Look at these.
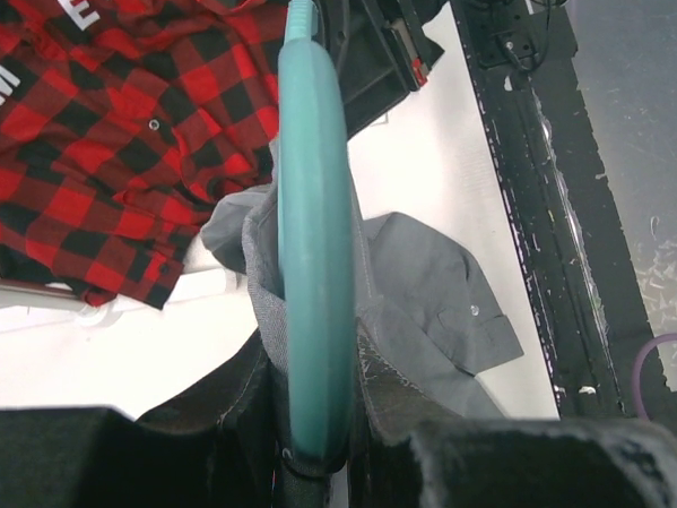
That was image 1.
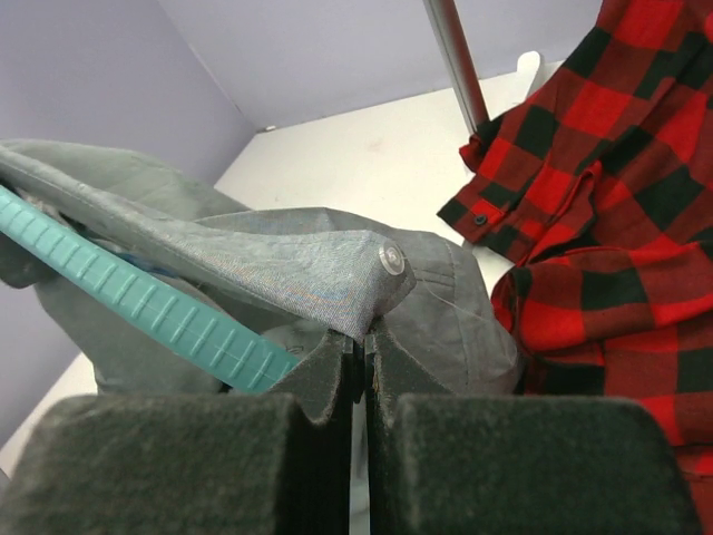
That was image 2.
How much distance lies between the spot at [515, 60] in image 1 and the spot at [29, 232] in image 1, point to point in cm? 59.2 cm
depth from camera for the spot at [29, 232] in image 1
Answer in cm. 49.1 cm
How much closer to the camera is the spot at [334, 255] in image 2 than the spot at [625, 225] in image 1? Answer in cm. 33.7 cm
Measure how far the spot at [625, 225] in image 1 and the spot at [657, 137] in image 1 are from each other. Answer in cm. 10.6 cm
